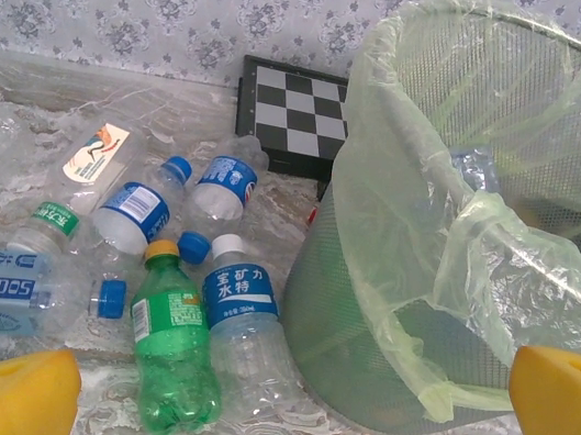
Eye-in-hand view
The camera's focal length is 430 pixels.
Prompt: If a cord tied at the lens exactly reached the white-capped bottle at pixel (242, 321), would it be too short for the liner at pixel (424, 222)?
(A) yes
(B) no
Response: B

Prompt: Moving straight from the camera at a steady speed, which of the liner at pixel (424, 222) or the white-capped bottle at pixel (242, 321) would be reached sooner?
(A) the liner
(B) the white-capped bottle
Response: A

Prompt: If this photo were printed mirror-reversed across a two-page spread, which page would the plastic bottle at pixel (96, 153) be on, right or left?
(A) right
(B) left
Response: A

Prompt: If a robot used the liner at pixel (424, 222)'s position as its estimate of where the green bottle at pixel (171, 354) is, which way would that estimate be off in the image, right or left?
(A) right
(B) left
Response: A

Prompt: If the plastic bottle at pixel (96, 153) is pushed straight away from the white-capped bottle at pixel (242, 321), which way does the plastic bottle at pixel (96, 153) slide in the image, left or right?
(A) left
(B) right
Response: A

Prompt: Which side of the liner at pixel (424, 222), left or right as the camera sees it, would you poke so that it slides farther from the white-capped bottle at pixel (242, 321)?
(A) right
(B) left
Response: B

